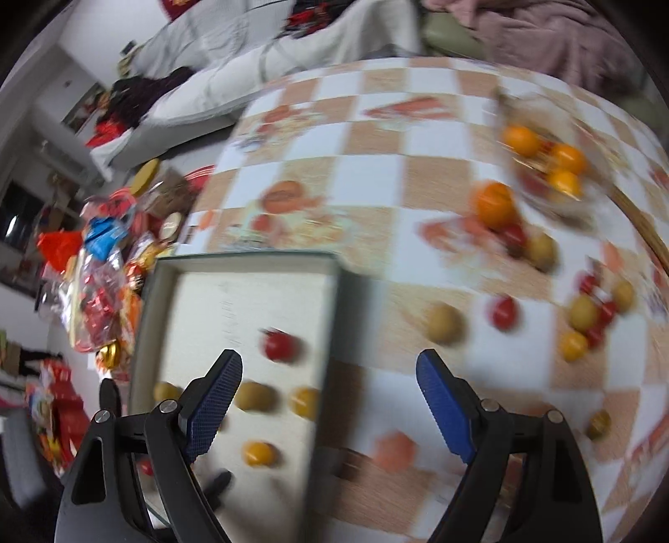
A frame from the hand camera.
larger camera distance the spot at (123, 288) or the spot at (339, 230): The spot at (123, 288).
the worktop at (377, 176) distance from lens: 8.5 in.
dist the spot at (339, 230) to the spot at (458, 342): 5.0 in.
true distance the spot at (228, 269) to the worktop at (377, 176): 6.4 in.
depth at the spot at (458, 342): 6.0 in.
